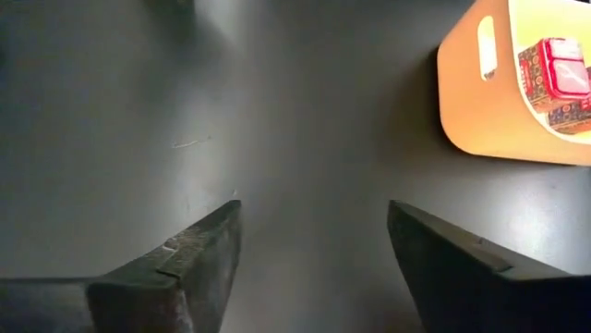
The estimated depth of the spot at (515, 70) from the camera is 23.4 centimetres.
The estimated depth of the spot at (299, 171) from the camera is 30.5 centimetres.
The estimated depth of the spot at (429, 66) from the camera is 36.1 centimetres.
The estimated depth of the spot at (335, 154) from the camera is 31.5 centimetres.
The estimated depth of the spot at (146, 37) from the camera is 29.9 centimetres.
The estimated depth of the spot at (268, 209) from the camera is 29.1 centimetres.
